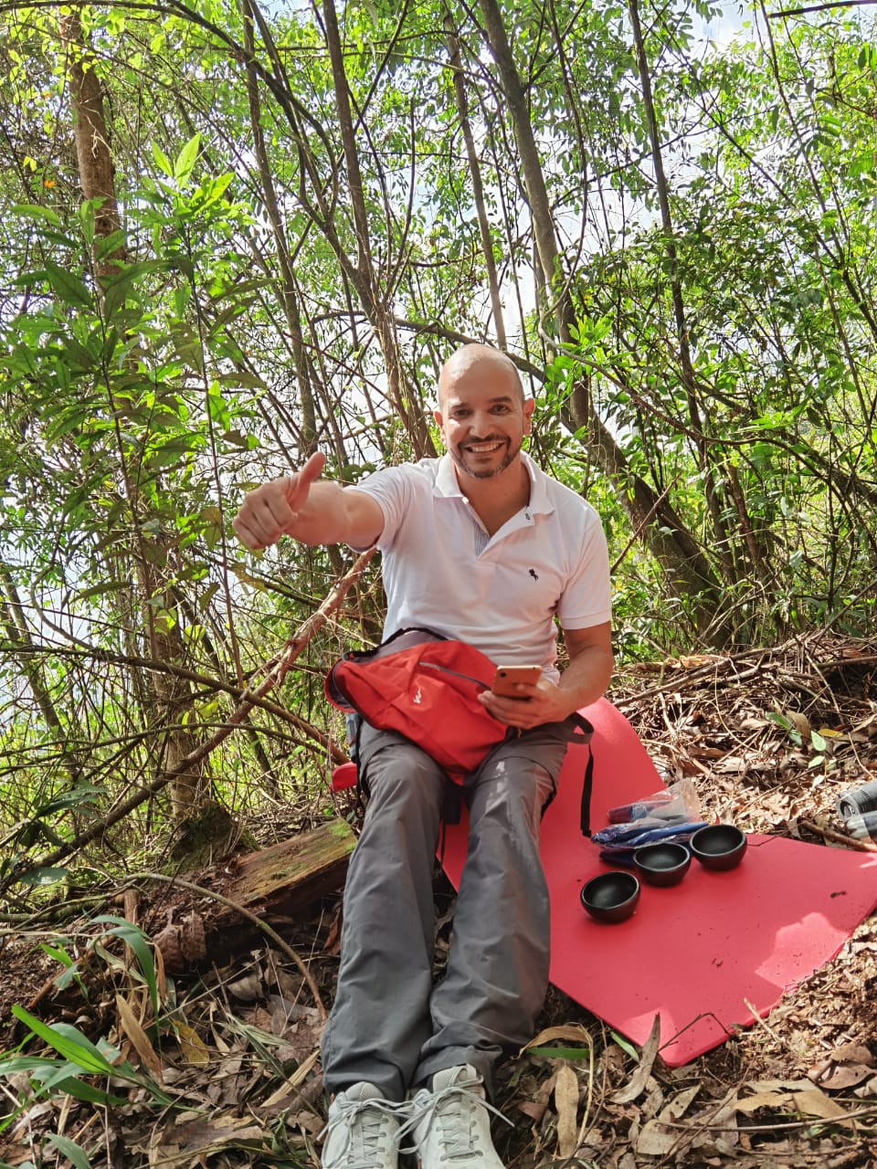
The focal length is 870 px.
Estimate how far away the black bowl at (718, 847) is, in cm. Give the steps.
Endpoints: (690, 844), (747, 844)
Physical size ≈ 15.8 cm
Size in the image = 747 - 690 = 57 px
Depth = focal length · physical size / size in the image = 870 · 15.8 / 57 = 241.2 cm
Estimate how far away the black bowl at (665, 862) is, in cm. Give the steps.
Endpoints: (633, 863), (690, 863)
Physical size ≈ 15.9 cm
Size in the image = 690 - 633 = 57 px
Depth = focal length · physical size / size in the image = 870 · 15.9 / 57 = 242.7 cm
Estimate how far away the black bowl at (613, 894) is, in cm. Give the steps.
Endpoints: (580, 898), (639, 898)
Physical size ≈ 16.0 cm
Size in the image = 639 - 580 = 59 px
Depth = focal length · physical size / size in the image = 870 · 16.0 / 59 = 235.9 cm
